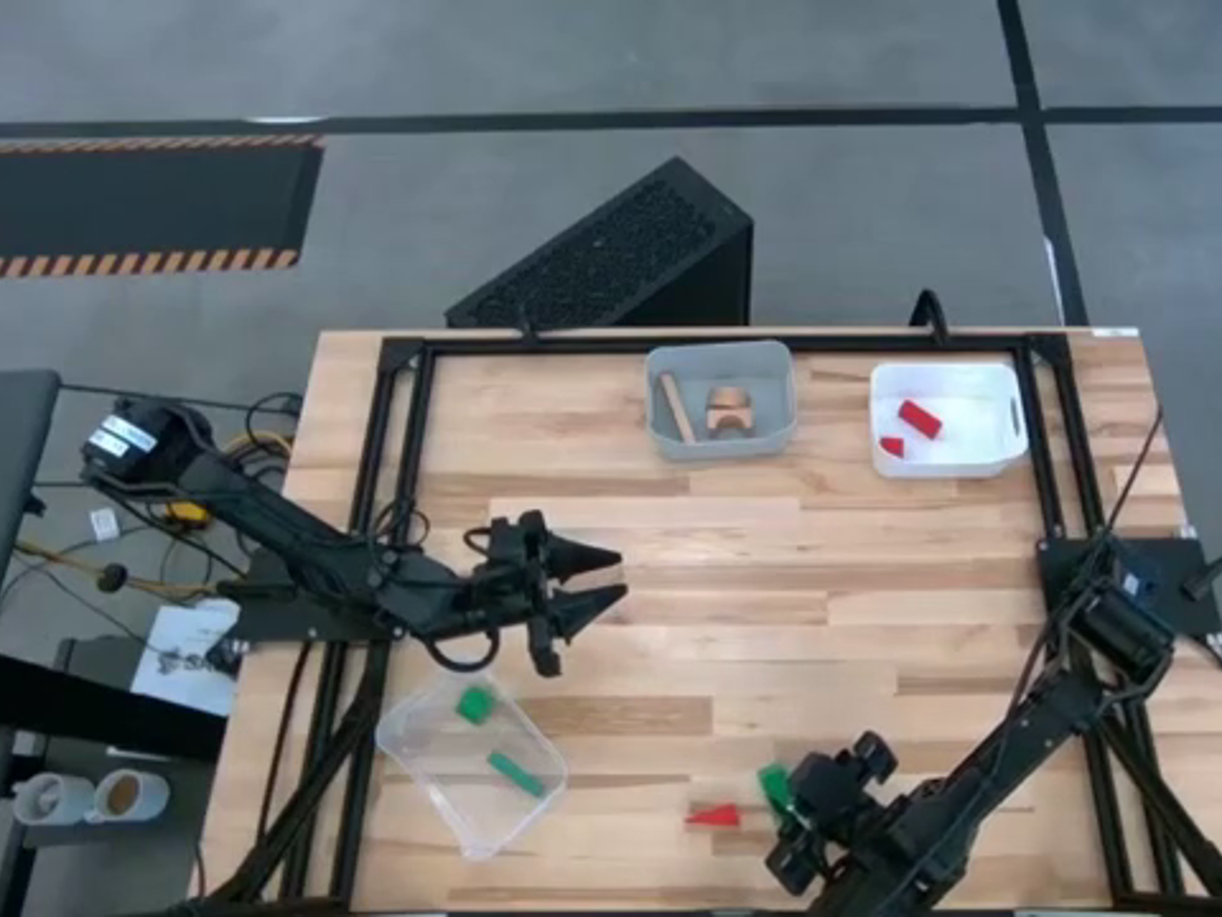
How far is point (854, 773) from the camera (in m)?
0.879
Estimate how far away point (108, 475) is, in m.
0.702
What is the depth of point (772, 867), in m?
0.814
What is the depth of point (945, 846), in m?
0.686
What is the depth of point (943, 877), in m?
0.686
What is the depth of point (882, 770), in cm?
87.6
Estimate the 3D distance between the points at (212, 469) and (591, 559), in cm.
35.1
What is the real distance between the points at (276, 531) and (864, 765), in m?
0.636
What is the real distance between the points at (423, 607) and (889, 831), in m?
0.449
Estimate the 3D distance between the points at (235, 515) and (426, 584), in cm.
18.0
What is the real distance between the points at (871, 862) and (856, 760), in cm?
15.1
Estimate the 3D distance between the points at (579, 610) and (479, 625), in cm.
9.7
